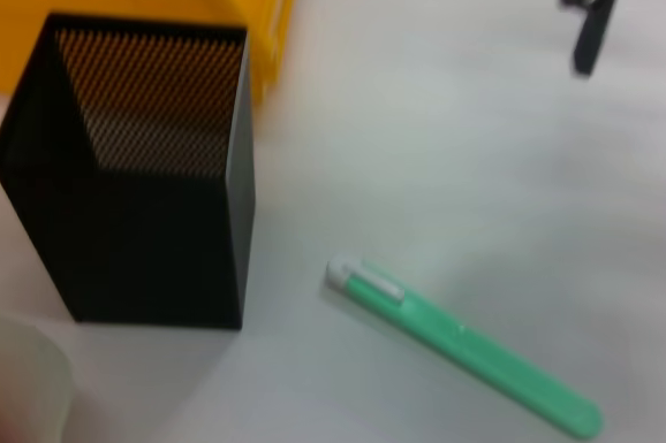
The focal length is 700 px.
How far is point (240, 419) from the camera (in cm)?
28.5
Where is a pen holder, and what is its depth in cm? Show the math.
Position in the image: (121, 153)
Endpoints: (115, 321), (130, 21)
Apparent span = sqrt((130 - 115)^2 + (321 - 21)^2) = 300 px
Physical span: about 12.3 cm
Depth = focal length * physical span / apparent span = 700 * 12.3 / 300 = 28.7 cm
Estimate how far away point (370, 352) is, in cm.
30.4
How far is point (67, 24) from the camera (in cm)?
25.6
